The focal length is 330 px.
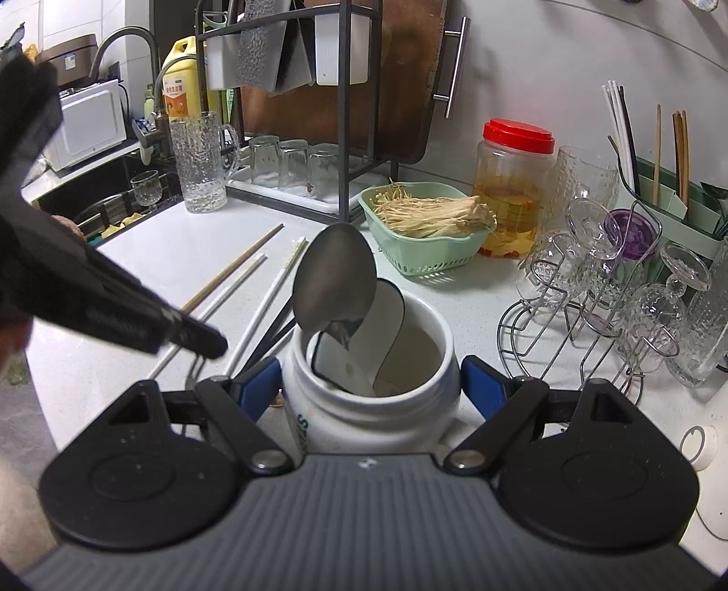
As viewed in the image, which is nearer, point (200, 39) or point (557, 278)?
point (557, 278)

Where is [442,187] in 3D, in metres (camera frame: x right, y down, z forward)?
(0.098, -0.124, 0.434)

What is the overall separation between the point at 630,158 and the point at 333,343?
358 mm

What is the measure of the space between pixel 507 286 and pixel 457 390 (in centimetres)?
28.4

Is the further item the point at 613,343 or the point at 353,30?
the point at 353,30

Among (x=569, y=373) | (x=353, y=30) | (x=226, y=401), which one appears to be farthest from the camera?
(x=353, y=30)

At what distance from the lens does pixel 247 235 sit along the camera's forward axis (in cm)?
44.1

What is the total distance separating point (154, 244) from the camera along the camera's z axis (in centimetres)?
41.8

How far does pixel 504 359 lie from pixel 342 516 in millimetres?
267

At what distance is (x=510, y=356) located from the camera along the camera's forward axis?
0.283 metres

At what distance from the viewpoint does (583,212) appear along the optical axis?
242 mm

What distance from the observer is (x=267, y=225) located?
461mm

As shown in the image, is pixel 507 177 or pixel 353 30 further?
pixel 507 177

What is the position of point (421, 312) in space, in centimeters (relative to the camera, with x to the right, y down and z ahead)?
(2.1, 1.2, 13.1)

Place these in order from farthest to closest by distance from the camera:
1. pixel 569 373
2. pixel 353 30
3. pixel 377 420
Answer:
pixel 353 30 → pixel 569 373 → pixel 377 420

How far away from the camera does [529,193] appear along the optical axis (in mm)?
385

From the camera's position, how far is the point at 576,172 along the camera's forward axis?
30.5cm

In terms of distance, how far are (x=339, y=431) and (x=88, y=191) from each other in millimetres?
1209

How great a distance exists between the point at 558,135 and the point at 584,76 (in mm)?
111

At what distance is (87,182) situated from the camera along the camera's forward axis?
794mm

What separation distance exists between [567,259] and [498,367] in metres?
0.115

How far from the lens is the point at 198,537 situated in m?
0.035

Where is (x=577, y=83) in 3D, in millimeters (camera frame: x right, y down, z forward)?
(316, -299, 376)
